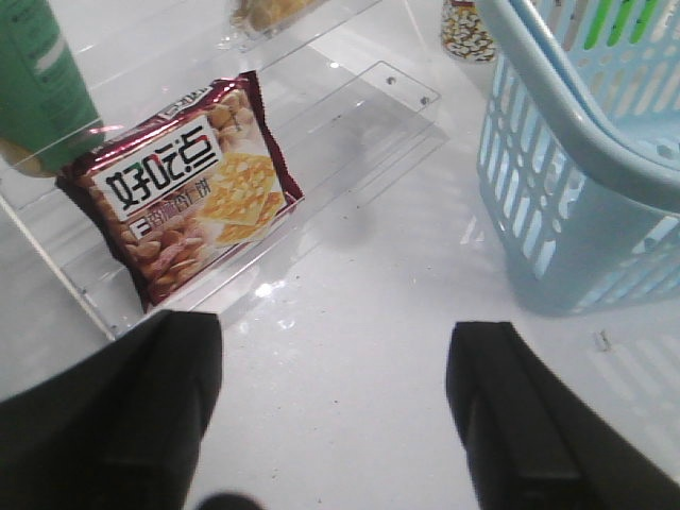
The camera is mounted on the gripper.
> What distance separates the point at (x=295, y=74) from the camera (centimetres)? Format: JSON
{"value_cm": 56.2}
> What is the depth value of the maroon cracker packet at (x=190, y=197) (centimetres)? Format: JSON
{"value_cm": 35.5}
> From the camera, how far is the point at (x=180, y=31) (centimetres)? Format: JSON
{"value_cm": 60.9}
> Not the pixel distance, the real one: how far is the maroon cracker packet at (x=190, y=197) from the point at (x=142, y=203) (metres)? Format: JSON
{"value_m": 0.033}
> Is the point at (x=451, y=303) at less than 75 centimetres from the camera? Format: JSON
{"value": true}
